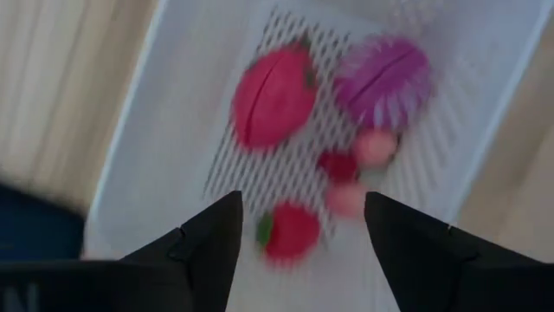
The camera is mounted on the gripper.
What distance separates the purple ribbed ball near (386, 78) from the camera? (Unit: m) That's 0.165 meters.
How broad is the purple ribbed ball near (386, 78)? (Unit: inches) Roughly 2.2 inches.
